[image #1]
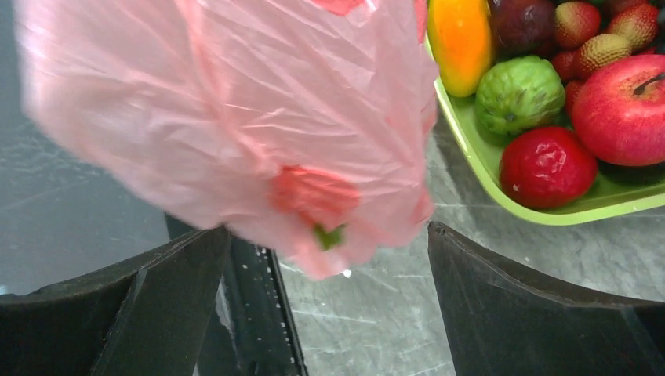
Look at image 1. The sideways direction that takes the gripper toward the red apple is right.
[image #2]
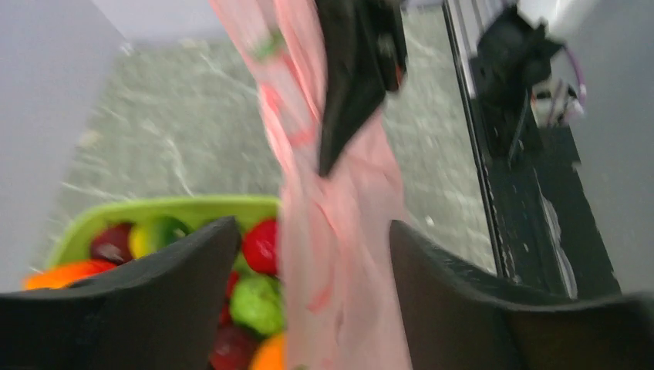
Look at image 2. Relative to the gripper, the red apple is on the left.
